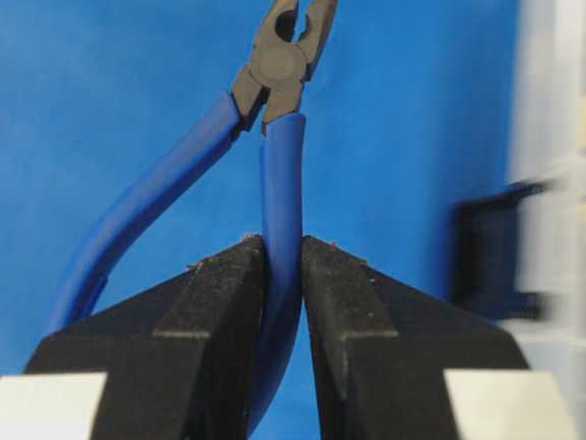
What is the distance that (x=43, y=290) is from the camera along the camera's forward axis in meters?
0.287

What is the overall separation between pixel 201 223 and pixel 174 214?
0.013 metres

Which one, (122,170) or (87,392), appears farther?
(122,170)

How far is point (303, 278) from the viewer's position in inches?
5.42

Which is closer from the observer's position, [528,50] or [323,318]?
[323,318]

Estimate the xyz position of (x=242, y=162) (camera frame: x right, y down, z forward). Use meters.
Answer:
(-0.023, -0.026, 0.301)

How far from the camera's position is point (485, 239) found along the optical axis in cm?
28.5

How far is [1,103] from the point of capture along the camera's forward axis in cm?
30.4

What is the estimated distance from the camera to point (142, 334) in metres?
0.090

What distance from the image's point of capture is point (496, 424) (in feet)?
0.247

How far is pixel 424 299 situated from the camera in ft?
0.343

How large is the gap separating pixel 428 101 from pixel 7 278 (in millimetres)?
205

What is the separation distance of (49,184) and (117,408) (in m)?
0.241

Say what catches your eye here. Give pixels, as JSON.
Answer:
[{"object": "nipper", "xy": [285, 63]}]

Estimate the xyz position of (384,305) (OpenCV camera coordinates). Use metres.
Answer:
(0.014, 0.013, 0.101)

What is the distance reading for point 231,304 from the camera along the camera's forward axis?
10.8 centimetres

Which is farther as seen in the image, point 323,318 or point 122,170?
point 122,170
